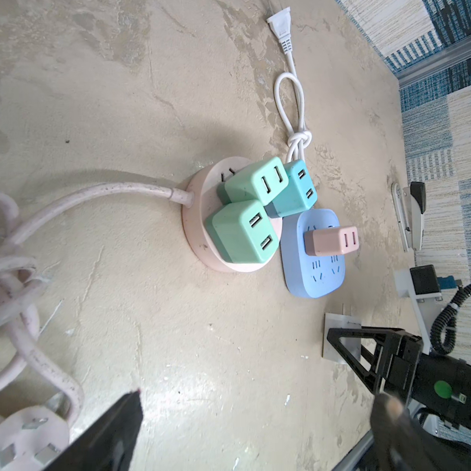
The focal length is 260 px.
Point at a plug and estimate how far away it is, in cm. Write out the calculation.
Location: (238, 228)
Opposite edges: (228, 204), (256, 263)
Apparent span = √((256 − 228)² + (263 − 204)²) = 65 px
Physical span ≈ 4.5 cm
Depth = focal length × physical span / apparent span = 260 × 4.5 / 65 = 18.0 cm
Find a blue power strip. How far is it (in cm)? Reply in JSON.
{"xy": [314, 275], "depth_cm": 31.0}
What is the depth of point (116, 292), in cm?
19.0
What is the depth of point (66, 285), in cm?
17.1
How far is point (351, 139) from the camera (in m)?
0.484
